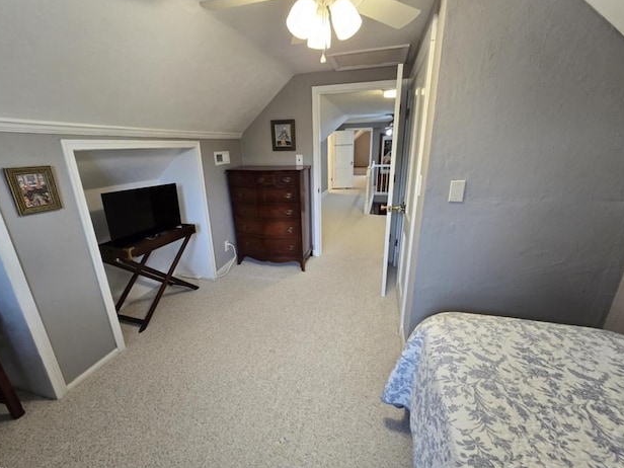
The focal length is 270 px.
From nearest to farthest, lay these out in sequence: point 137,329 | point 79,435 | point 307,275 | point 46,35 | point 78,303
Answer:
1. point 46,35
2. point 79,435
3. point 78,303
4. point 137,329
5. point 307,275

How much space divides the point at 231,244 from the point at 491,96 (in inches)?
107

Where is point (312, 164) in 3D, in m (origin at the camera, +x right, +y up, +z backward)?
(0.00, 0.81, -3.12)

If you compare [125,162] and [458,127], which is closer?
[458,127]

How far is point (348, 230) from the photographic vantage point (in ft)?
14.4

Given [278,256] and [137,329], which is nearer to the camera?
[137,329]

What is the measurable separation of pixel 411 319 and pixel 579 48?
151cm

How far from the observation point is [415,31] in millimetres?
1862

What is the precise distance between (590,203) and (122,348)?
294 centimetres

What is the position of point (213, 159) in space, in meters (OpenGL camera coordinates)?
(-1.01, 0.76, -2.72)

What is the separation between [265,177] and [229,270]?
3.80ft

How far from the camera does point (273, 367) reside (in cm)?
176

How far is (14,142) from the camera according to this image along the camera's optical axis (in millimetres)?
1273

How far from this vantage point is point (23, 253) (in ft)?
4.39

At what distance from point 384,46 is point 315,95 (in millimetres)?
912

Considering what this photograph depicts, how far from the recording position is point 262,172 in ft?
8.91

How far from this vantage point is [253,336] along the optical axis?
6.68ft

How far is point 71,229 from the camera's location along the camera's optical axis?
60.7 inches

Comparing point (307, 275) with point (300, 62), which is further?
point (307, 275)

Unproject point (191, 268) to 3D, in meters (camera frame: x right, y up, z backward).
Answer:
(-1.33, -0.39, -2.94)

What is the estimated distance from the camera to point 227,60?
1.91 m

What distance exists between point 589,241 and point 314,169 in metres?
2.40

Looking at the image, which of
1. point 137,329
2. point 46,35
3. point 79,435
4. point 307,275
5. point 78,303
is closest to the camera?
point 46,35
